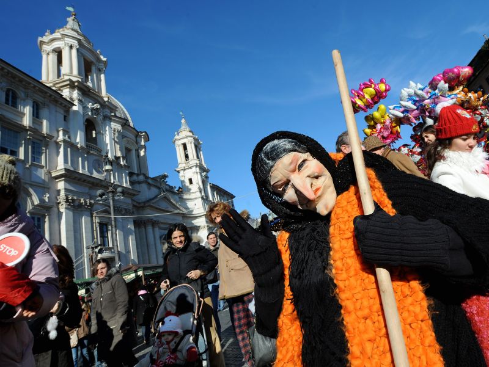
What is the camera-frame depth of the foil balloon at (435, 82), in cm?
314.1
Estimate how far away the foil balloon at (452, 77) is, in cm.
311.5
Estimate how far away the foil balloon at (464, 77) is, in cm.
314.6
